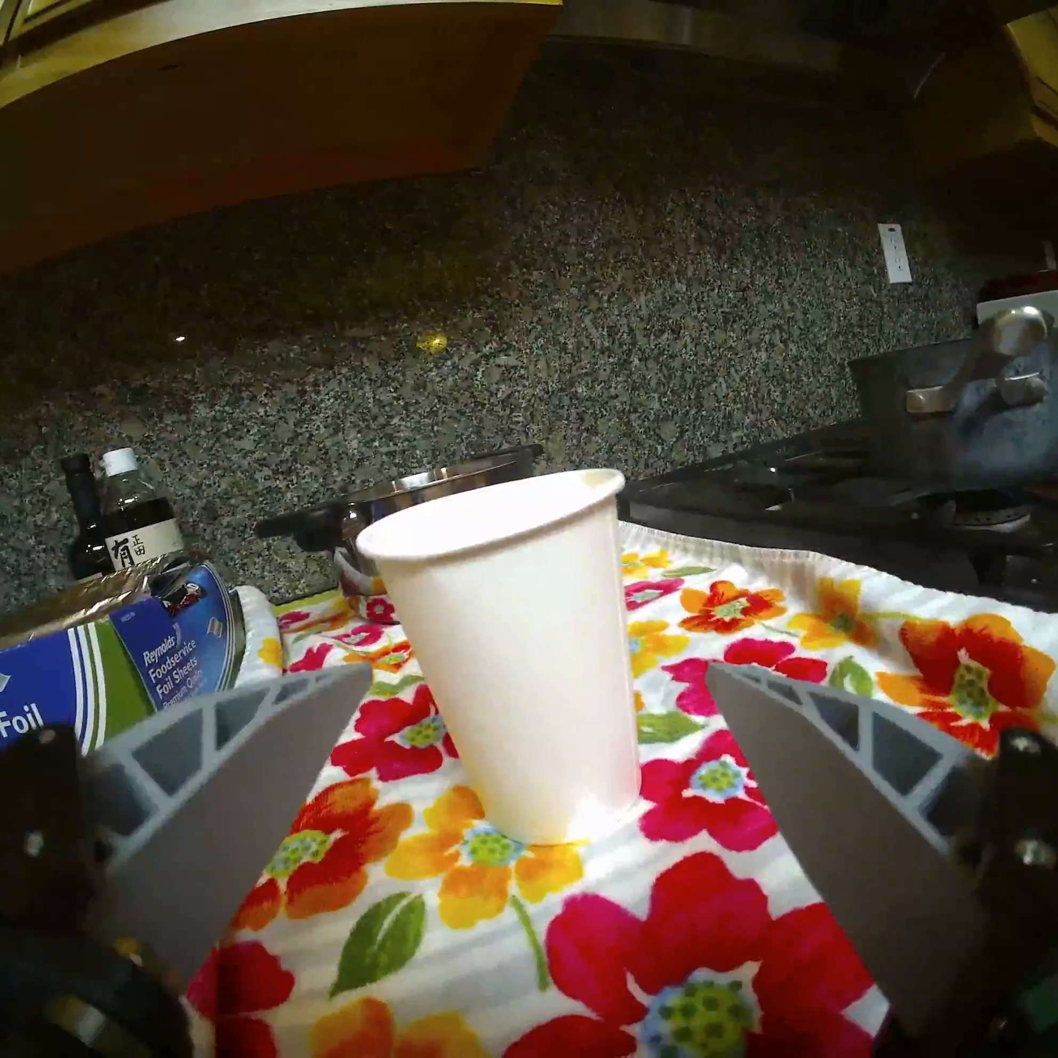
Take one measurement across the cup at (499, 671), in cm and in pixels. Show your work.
Actual size ≈ 12.0 cm
Endpoints: (489, 486), (508, 835)
Size in the image = √((508 − 489)² + (835 − 486)²) = 350 px
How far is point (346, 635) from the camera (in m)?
0.408
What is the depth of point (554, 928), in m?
0.129
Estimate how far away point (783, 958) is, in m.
0.104
